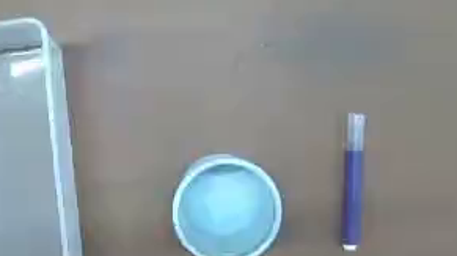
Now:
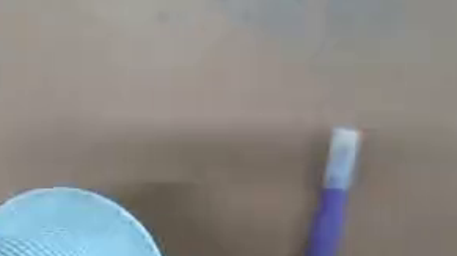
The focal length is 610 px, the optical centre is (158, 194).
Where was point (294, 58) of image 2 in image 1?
[317, 77]
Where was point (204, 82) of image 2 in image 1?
[265, 99]
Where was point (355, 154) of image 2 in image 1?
[363, 129]
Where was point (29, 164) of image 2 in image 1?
[163, 164]
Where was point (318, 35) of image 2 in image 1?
[329, 61]
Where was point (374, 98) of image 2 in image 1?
[368, 93]
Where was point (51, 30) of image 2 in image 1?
[169, 81]
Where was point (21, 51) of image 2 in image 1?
[151, 95]
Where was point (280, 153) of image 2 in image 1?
[317, 135]
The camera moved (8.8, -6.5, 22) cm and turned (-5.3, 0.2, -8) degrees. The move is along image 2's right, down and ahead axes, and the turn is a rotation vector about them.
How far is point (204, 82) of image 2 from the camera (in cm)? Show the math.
Match in image 1: (265, 99)
Lens distortion: small
With the camera's turn undone = (265, 99) rotated by (5.3, -0.2, 8) degrees = (281, 57)
Parallax in x = 281 − 204 = 77 px
Pixels from centre = 281 − 158 = 123 px
Depth = (focal length × move right − pixels from centre × move ahead) / parallax = (610 × 8.8 − 123 × 22) / 77 = (5368 − 2706) / 77 = 2662 / 77 = 34.6 cm
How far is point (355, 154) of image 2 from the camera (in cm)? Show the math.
Match in image 1: (363, 129)
Lens distortion: small
With the camera's turn undone = (363, 129) rotated by (5.3, -0.2, 8) degrees = (374, 101)
Parallax in y = 101 − 154 = -53 px
Pixels from centre = 101 − 194 = -93 px
Depth = (focal length × move down − pixels from centre × move ahead) / parallax = (610 × (-6.5) − (-93) × 22) / (-53) = (-3965 − (-2046)) / (-53) = -1919 / (-53) = 36.2 cm
